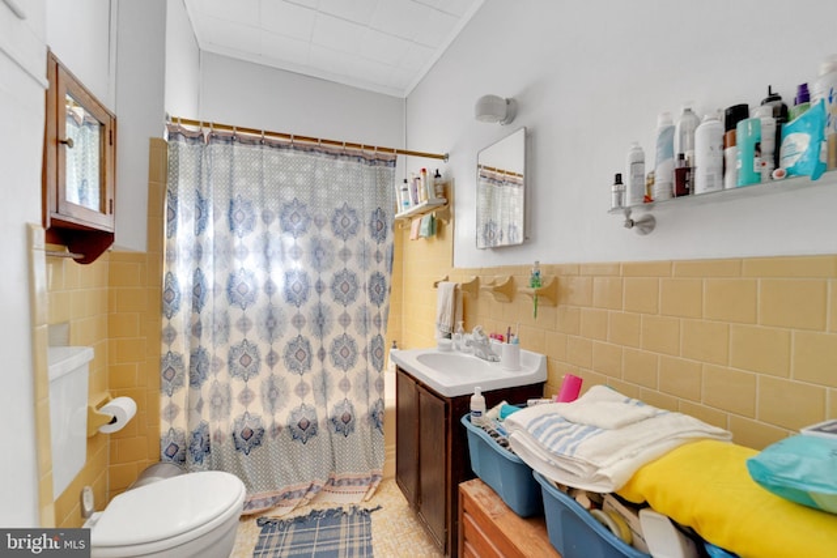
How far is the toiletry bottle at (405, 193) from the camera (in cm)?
256.1
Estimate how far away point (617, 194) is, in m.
1.141
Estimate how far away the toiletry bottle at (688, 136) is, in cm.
98.5
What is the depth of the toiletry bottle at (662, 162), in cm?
102.2
